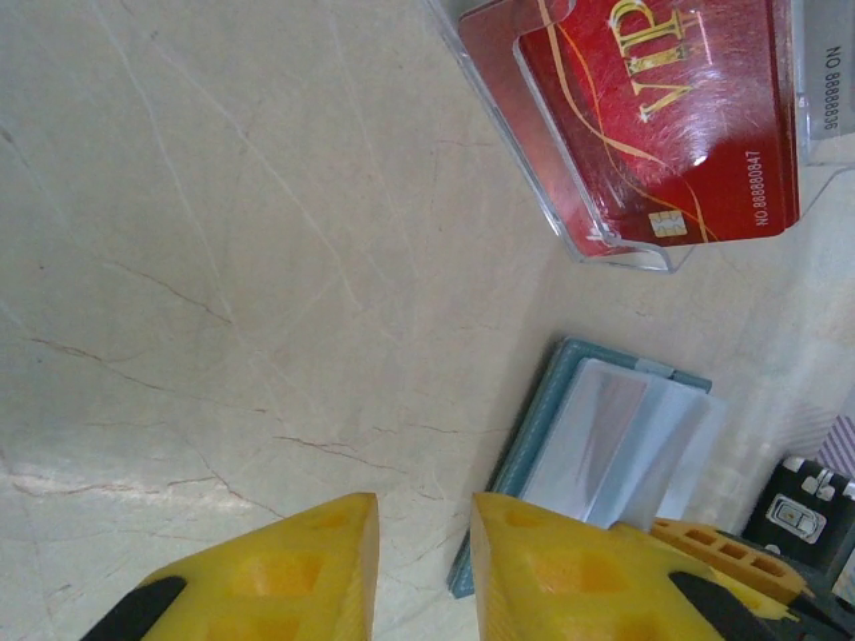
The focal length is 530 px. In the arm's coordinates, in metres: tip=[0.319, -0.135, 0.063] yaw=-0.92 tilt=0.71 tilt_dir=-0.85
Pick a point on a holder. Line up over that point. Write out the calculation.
Holder: pixel (608, 448)
Going straight down, the gripper lands at: (299, 415)
Error right in the image ~ 0.132 m
Error up in the image ~ -0.068 m
Image right, in the arm's axes = (cos(yaw), sin(yaw)) = (cos(-0.92), sin(-0.92)) = (0.606, -0.796)
Image up, in the arm's axes = (-sin(yaw), cos(yaw)) = (0.796, 0.606)
Move = error right * image right + error up * image up = 0.132 * (0.606, -0.796) + (-0.068) * (0.796, 0.606) = (0.026, -0.146) m
New position = tip + move = (0.319, -0.135) + (0.026, -0.146) = (0.345, -0.281) m
Length of the move = sqrt(0.026**2 + (-0.146)**2) = 0.148 m
Already lined up (within 0.02 m)? 0.148 >= 0.02, so no
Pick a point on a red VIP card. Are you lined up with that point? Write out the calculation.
Red VIP card: pixel (668, 120)
Going straight down, the gripper lands at: (299, 415)
Error right in the image ~ 0.076 m
Error up in the image ~ 0.064 m
Image right, in the arm's axes = (cos(yaw), sin(yaw)) = (cos(-0.92), sin(-0.92)) = (0.606, -0.796)
Image up, in the arm's axes = (-sin(yaw), cos(yaw)) = (0.796, 0.606)
Move = error right * image right + error up * image up = 0.076 * (0.606, -0.796) + 0.064 * (0.796, 0.606) = (0.097, -0.022) m
New position = tip + move = (0.319, -0.135) + (0.097, -0.022) = (0.416, -0.157) m
Length of the move = sqrt(0.097**2 + (-0.022)**2) = 0.099 m
Lined up (within 0.02 m)? 0.099 >= 0.02, so no
